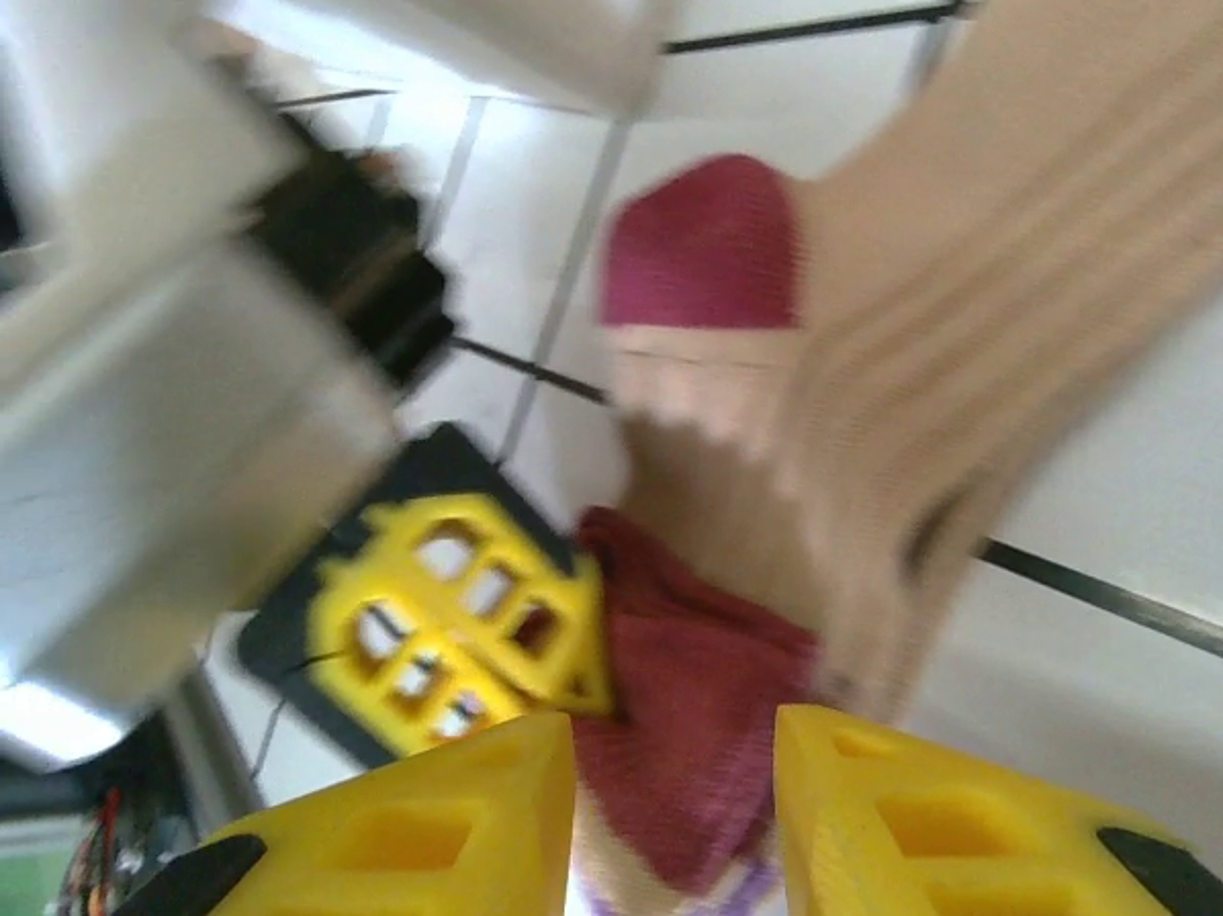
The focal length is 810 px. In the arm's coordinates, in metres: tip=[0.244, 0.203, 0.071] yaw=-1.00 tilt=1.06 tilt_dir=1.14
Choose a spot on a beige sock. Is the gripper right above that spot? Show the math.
Beige sock: pixel (1107, 148)
Spot straight below the gripper: (933, 748)
Gap right in the image ≈ 0.047 m
Gap up in the image ≈ 0.094 m
Image right, in the arm's axes = (cos(yaw), sin(yaw)) = (cos(-1.00), sin(-1.00)) = (0.540, -0.841)
Image up, in the arm's axes = (-sin(yaw), cos(yaw)) = (0.841, 0.540)
Move = gap right · image right + gap up · image up = 0.047 · (0.540, -0.841) + 0.094 · (0.841, 0.540) = (0.104, 0.011) m
Target = tip + move = (0.244, 0.203) + (0.104, 0.011) = (0.348, 0.214) m
Distance to move = √(0.104² + 0.011²) = 0.105 m
Lined up (within 0.02 m)? 0.105 ≥ 0.02, so no
